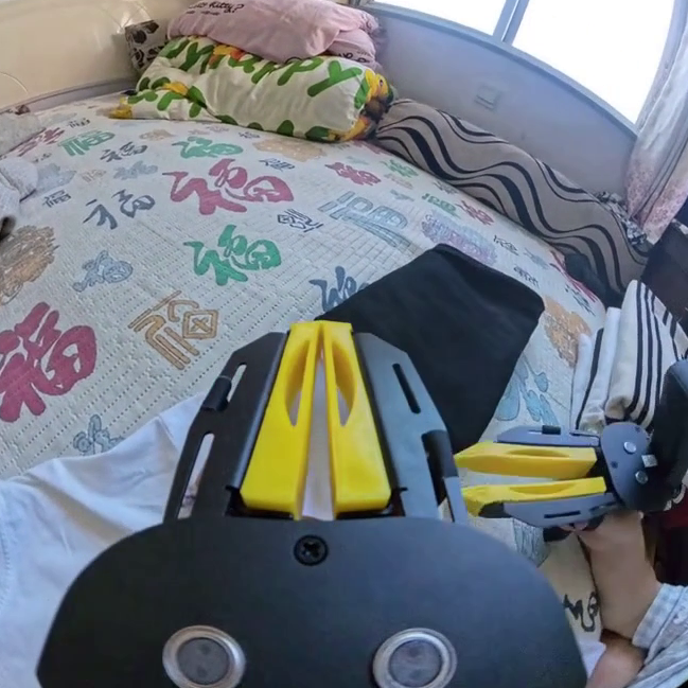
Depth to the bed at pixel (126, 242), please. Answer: Roughly 29.7 centimeters.
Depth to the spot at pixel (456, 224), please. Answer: Roughly 59.7 centimeters.
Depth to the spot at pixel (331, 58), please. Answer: Roughly 65.4 centimeters.
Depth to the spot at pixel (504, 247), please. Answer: Roughly 61.8 centimeters.
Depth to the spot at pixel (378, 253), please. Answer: Roughly 41.9 centimeters.
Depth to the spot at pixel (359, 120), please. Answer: Roughly 79.4 centimeters.
